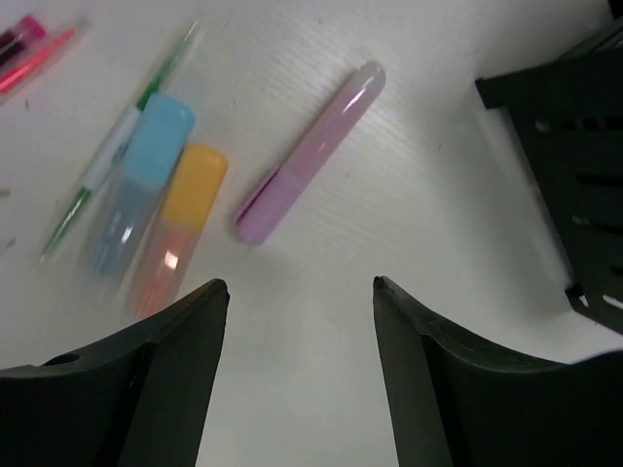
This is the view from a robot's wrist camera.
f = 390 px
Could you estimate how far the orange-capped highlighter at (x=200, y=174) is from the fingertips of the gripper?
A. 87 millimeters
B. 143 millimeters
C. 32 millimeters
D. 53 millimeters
A
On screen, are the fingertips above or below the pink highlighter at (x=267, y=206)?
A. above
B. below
B
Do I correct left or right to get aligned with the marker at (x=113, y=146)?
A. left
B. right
A
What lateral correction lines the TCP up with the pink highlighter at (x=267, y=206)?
Left 20 millimeters.
